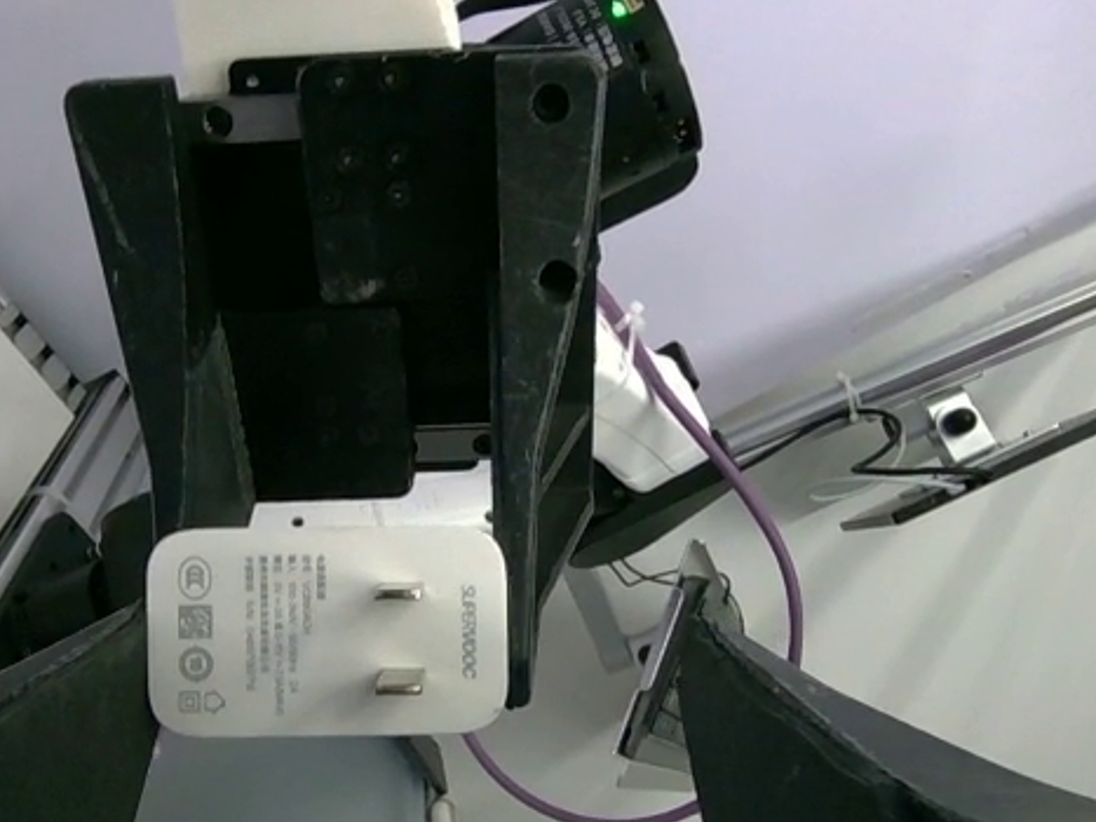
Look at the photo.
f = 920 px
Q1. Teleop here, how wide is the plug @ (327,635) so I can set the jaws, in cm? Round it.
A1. About 3 centimetres.

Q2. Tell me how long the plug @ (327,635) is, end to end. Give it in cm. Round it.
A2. About 5 centimetres.

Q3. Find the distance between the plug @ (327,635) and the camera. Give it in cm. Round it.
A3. About 14 centimetres.

